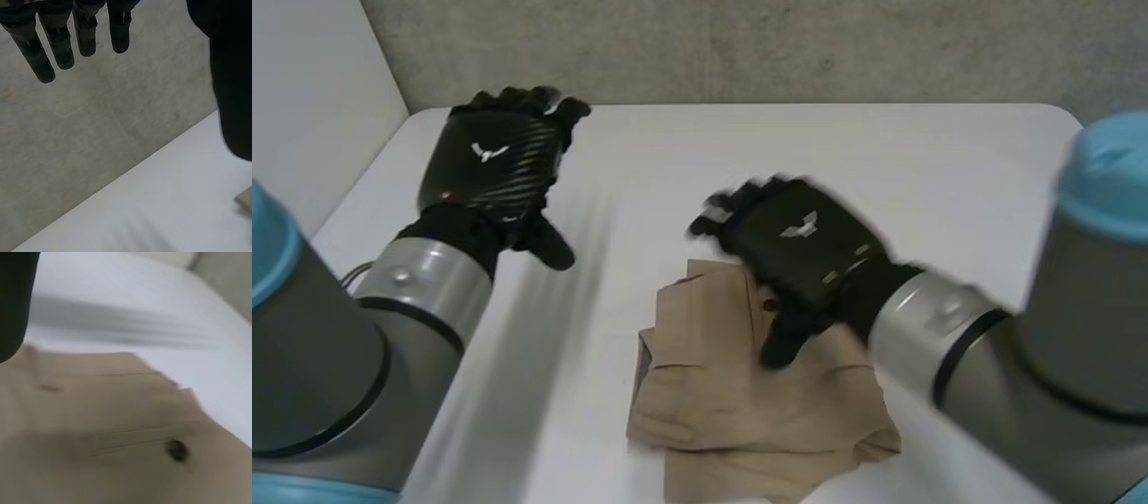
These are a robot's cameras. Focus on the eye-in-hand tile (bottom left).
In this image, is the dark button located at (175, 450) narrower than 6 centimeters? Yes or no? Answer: yes
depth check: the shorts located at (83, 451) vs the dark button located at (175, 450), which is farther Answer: the dark button
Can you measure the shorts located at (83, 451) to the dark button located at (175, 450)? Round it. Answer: ~9 centimeters
